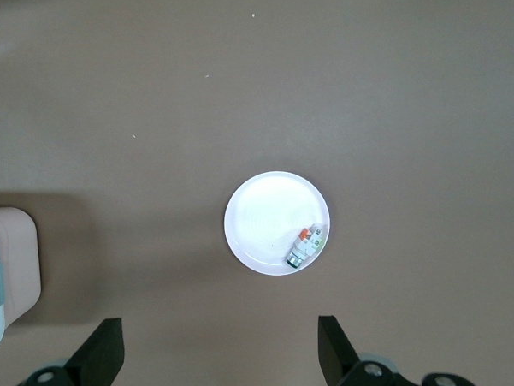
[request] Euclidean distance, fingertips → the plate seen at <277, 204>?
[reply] The gap is 17.3 inches.
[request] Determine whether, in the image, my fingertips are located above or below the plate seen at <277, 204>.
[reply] In the image, the fingertips are below the plate seen at <277, 204>.
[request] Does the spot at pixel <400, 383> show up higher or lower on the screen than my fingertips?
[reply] In the picture, the spot at pixel <400, 383> appears lower than the fingertips.
